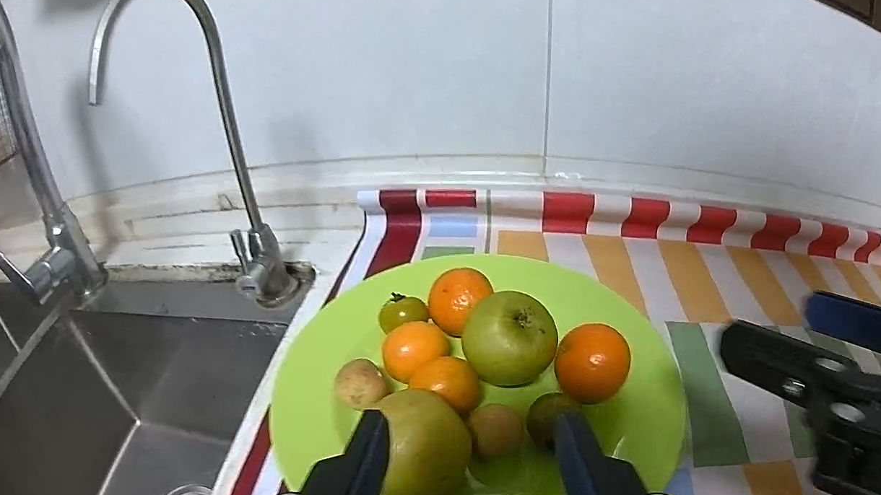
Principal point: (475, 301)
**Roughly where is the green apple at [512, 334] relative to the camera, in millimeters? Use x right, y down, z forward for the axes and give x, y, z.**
(19, 13, 217)

